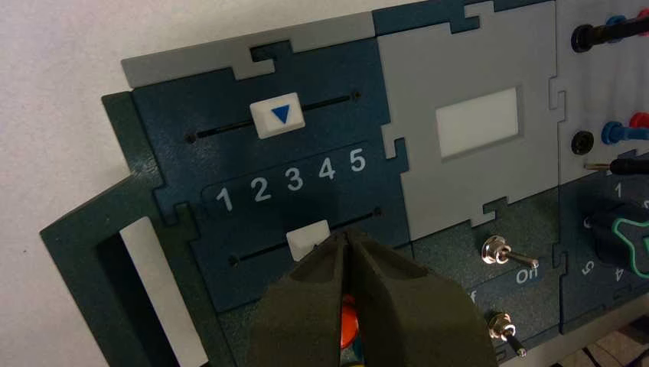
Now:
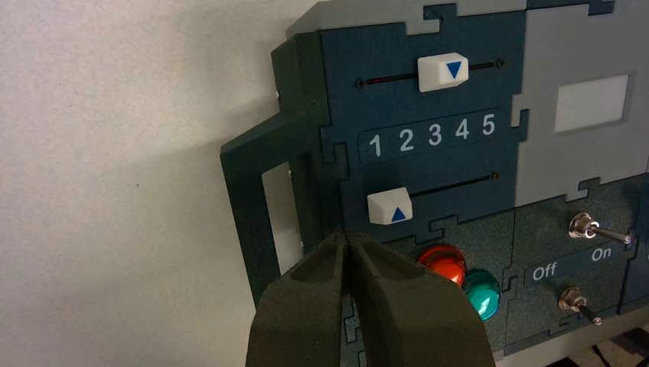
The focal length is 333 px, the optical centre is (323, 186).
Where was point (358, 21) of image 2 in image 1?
[174, 74]
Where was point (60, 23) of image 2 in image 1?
out of view
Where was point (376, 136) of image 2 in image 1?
[223, 190]
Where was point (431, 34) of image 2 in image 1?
[266, 76]
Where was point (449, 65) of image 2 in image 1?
[275, 110]
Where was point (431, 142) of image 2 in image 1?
[291, 188]
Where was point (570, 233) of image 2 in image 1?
[484, 259]
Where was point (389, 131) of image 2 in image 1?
[237, 183]
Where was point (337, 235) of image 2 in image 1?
on the gripper
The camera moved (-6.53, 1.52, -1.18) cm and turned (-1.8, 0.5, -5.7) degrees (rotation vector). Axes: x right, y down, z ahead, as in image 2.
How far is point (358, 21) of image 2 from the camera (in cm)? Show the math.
Match in image 1: (174, 74)
Lens distortion: small
Corrected for the turn = (174, 74) rotated by (1.8, -0.5, 5.7) degrees = (181, 47)
Parallax in x = 181 - 358 = -177 px
Pixels from centre = 181 - 323 = -142 px
Depth = (focal length * move right - pixels from centre * move ahead) / parallax = (333 * (-6.53) - (-142) * (-1.18)) / (-177) = (-2174.49 - 167.56) / (-177) = -2342.05 / (-177) = 13.2 cm
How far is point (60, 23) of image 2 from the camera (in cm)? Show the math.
Match in image 1: out of view, so can't triangulate
Estimated depth ~ 17.4 cm
